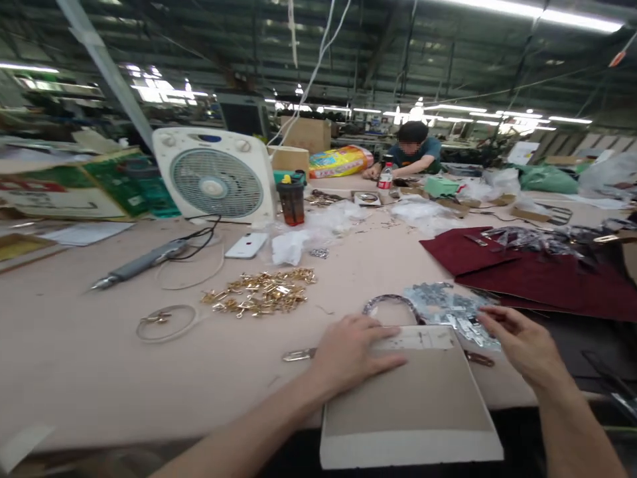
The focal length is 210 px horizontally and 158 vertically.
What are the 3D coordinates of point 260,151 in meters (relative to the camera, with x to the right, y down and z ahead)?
(-0.156, -0.328, 0.622)

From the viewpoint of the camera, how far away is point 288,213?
74.5 cm

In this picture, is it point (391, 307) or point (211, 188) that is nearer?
point (391, 307)

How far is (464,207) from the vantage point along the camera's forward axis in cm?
89.5

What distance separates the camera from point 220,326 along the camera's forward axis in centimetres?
42.5

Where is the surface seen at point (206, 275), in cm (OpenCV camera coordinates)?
(-25.8, 11.5, 55.2)

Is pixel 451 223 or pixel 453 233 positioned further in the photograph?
pixel 451 223

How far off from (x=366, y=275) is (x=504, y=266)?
1.210 ft

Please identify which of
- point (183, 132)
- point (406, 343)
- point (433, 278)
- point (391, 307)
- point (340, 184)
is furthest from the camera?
point (340, 184)

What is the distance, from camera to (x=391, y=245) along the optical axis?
65.0 centimetres

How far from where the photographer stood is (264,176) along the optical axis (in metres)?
0.658

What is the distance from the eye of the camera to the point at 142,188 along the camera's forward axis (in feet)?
2.721

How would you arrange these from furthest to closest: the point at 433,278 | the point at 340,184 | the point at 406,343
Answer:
the point at 340,184, the point at 433,278, the point at 406,343

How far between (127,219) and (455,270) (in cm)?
109.2

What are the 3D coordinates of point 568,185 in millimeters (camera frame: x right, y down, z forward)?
(1851, -531, 1221)

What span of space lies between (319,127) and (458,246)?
6.325 feet

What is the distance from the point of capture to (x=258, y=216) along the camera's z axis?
0.749 metres

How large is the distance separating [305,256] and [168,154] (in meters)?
0.542

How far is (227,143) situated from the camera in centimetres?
61.4

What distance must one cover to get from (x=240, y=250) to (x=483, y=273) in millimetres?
671

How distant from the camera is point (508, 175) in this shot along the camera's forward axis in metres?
1.146

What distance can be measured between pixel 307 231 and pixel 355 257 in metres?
0.181
